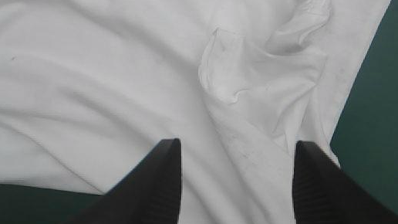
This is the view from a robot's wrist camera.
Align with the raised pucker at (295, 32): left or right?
right
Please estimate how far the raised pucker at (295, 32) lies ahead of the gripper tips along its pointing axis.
17 centimetres
